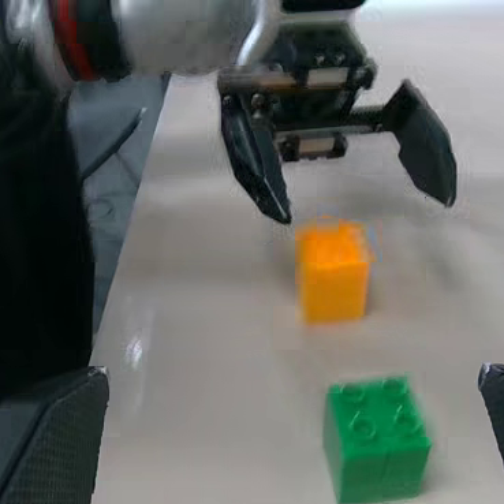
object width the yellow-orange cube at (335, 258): 3 cm
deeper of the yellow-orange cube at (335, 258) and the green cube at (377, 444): The yellow-orange cube
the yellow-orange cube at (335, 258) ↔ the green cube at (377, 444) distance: 10 cm
